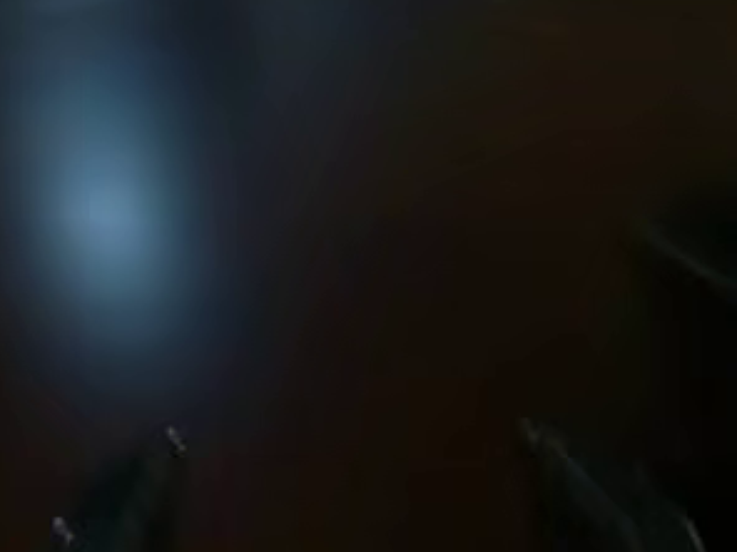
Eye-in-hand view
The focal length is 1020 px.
### depth of pixel [544, 481]
Options: 202 mm | 411 mm | 99 mm
99 mm

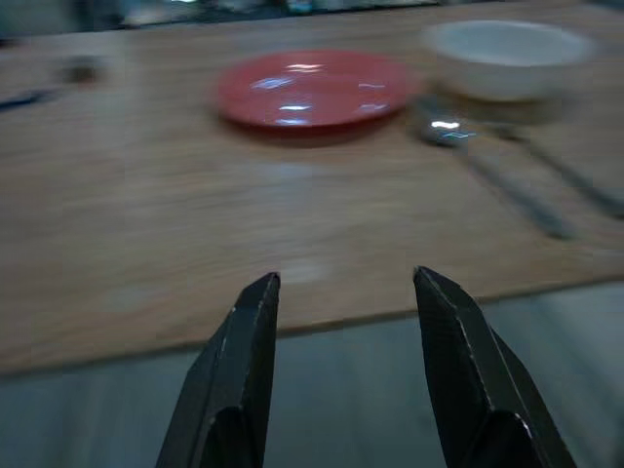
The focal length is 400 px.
### depth of pixel [234, 322]
Options: 57 mm | 117 mm | 82 mm
82 mm

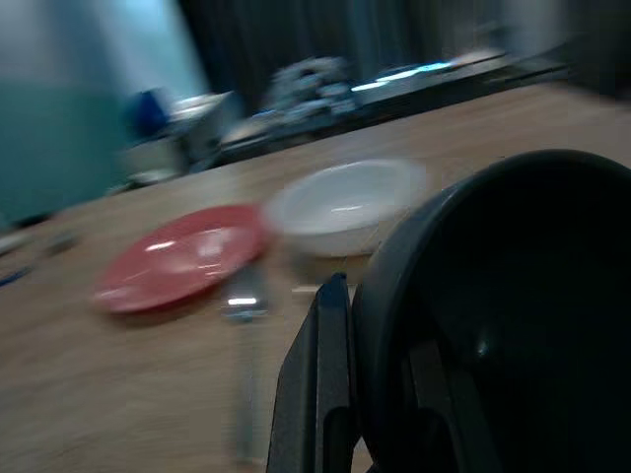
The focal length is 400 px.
### depth of pixel [219, 269]
Options: 792 mm | 391 mm | 1603 mm | 193 mm
391 mm

